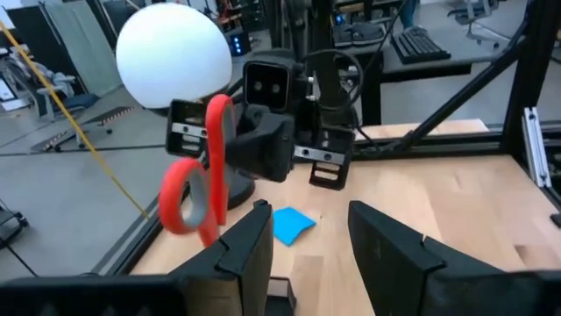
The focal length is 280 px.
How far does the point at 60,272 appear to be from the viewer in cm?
180.4

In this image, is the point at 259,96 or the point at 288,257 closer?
the point at 259,96

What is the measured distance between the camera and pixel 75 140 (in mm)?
3911

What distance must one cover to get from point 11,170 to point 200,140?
4.483 metres

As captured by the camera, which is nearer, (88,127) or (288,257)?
(288,257)

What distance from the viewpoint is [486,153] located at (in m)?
0.613

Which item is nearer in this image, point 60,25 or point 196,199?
point 196,199

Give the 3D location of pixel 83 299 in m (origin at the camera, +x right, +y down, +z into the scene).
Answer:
(-0.025, 0.017, 0.035)

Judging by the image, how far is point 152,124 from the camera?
3919mm

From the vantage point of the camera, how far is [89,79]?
5063 mm

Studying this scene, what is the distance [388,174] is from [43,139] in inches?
196.53

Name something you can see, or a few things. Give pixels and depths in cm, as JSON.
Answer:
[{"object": "red-handled scissors", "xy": [206, 175], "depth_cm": 16.1}]

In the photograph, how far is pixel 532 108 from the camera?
1.770 ft

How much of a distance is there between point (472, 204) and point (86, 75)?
6.136 meters

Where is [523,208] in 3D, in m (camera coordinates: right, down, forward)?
(0.406, 0.080, 0.473)

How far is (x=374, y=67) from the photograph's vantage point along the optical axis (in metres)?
1.027

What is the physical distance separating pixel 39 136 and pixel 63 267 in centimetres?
334.0

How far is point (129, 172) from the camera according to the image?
9.234ft
